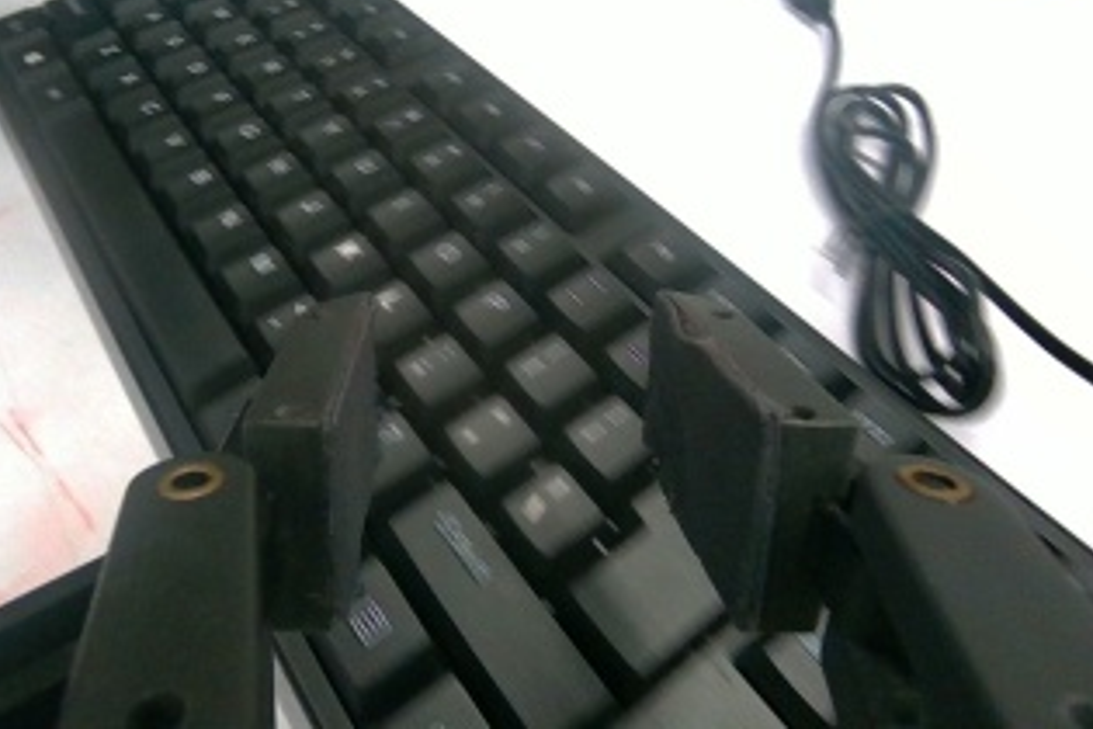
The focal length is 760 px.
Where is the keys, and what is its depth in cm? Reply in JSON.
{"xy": [407, 223], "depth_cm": 18.4}
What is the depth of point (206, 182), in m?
0.198
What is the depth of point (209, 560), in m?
0.060
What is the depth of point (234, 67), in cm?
23.0
